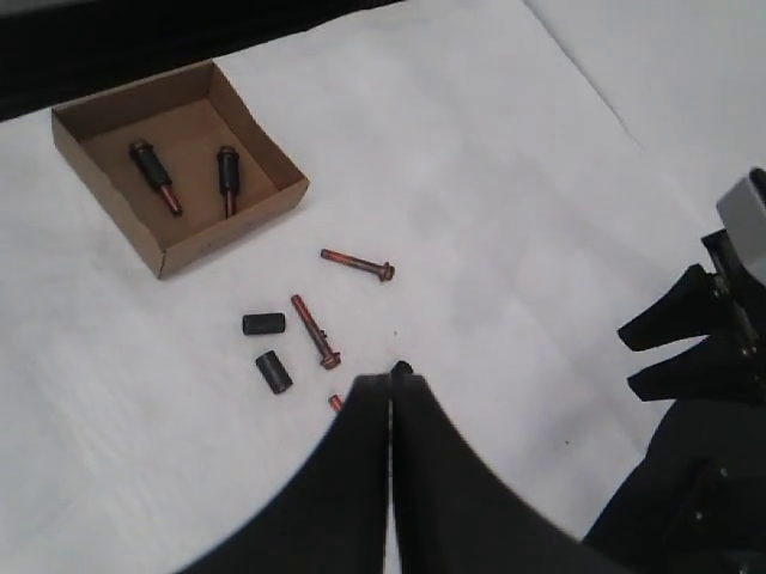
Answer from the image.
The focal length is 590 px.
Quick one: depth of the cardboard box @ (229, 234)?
From the viewpoint of this photo, the cardboard box @ (229, 234) is 493 mm away.

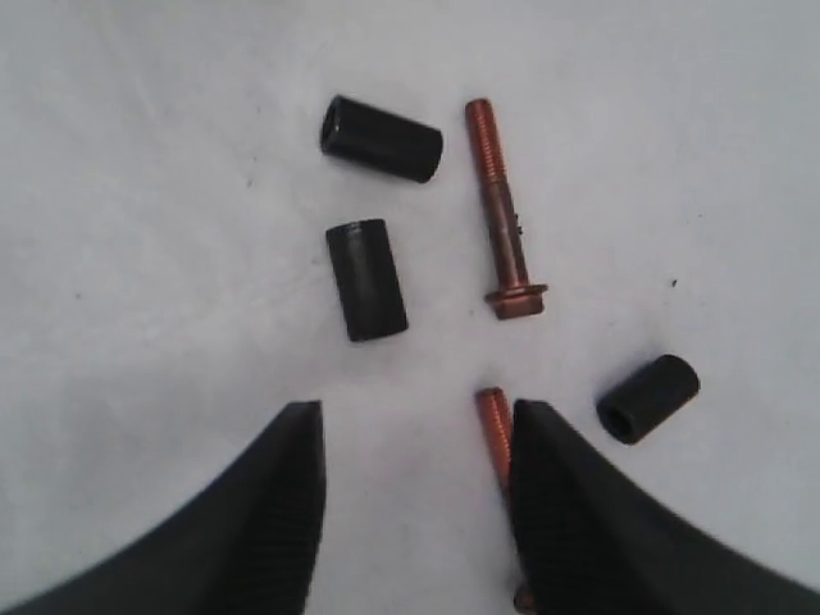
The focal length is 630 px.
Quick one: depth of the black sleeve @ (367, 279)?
From the viewpoint of this photo, the black sleeve @ (367, 279) is 170 mm away.

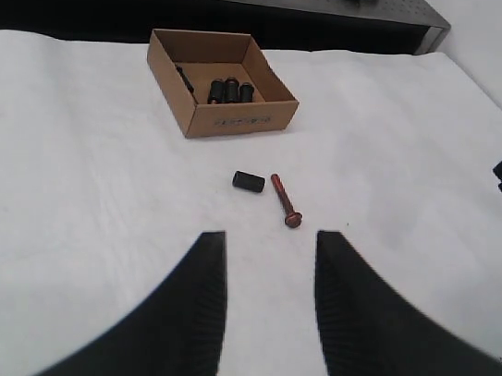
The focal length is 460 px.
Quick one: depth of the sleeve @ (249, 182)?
From the viewpoint of this photo, the sleeve @ (249, 182) is 496 mm away.

